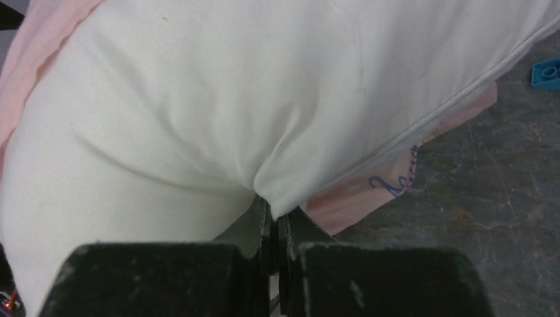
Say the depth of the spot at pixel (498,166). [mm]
349 mm
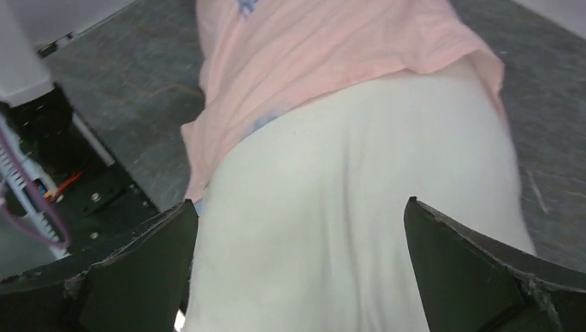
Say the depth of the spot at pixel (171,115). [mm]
580 mm
